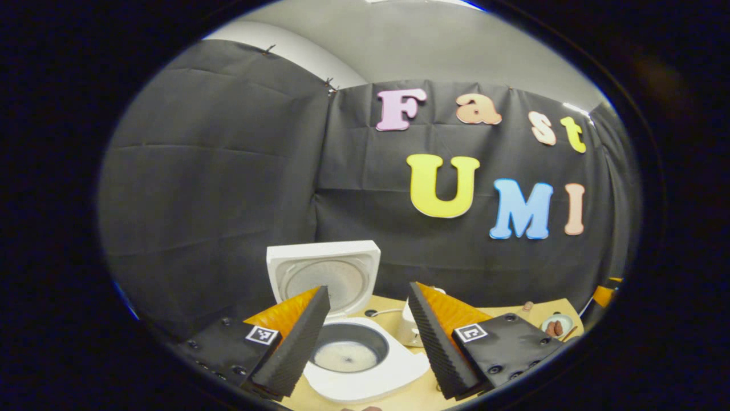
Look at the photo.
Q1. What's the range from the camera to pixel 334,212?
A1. 39.3 inches

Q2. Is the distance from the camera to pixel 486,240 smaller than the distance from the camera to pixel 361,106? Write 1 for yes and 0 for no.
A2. 1

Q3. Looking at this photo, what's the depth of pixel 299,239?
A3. 37.7 inches

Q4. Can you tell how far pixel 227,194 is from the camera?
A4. 23.6 inches

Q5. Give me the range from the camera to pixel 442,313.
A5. 3.5 inches

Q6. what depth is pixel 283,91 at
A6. 28.4 inches

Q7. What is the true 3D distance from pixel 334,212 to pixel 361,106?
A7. 29.0 inches

